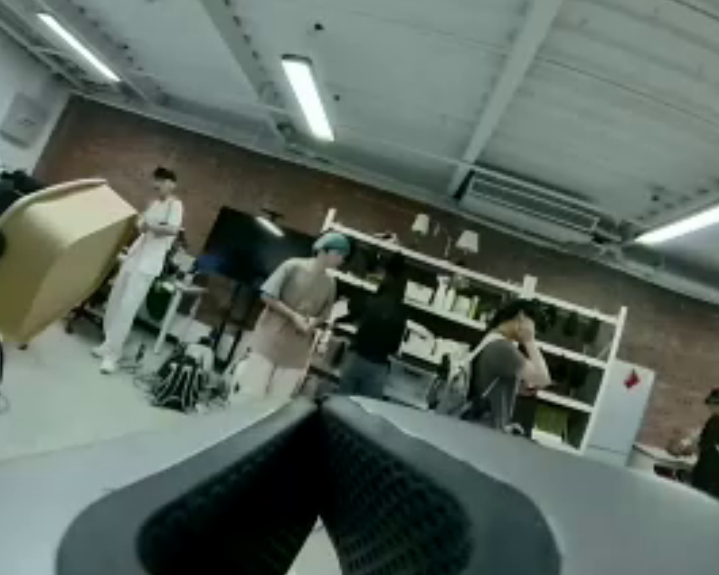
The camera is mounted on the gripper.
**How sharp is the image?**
The image is rather soft and low in detail, with the people and shelf contents looking blurry.

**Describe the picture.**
A tilted view of an indoor room shows several people standing near a white shelving unit, with dark gripper fingers in the foreground and a tan object at the left.

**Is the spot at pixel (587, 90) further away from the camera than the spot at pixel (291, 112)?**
No

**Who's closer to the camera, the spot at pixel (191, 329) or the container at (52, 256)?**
The container at (52, 256)

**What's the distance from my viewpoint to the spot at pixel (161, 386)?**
3.13 m

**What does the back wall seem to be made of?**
The back wall seems to be made of reddish-brown brick.

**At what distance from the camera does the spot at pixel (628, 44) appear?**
1.80 m

